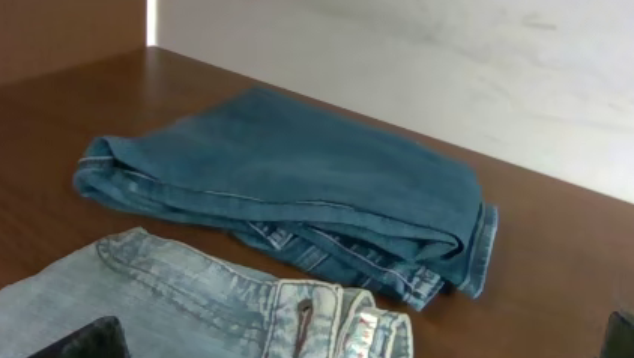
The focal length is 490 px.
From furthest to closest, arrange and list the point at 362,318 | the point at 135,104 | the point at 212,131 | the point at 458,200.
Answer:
the point at 135,104, the point at 212,131, the point at 458,200, the point at 362,318

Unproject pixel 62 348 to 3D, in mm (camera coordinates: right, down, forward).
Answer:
(-40, 27, 82)

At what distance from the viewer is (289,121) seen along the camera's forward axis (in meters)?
0.53

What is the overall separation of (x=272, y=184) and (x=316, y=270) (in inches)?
2.93

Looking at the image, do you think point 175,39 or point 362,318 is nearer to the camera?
point 362,318

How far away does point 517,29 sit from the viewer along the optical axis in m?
0.53

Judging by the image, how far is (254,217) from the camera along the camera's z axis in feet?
1.17

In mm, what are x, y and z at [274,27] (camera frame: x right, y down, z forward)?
(-56, -203, 662)

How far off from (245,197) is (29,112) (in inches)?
11.76

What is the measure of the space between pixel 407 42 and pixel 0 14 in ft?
1.46

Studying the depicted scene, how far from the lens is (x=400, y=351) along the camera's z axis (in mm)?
257

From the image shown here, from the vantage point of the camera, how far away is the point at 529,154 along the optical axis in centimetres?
58.4

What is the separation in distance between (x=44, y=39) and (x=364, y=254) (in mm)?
483

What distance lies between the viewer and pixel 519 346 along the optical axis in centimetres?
33.5

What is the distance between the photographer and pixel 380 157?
0.48 meters

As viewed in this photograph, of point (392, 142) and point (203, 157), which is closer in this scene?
point (203, 157)

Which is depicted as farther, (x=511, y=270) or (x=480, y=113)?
(x=480, y=113)

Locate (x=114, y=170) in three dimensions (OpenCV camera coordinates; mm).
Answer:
(-147, -6, 376)

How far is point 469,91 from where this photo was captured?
0.58 meters

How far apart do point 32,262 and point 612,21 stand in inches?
22.33

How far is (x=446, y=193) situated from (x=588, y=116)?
0.802 ft

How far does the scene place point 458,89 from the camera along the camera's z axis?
588mm

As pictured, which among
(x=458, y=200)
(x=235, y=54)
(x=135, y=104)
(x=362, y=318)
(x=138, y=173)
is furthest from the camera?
(x=235, y=54)
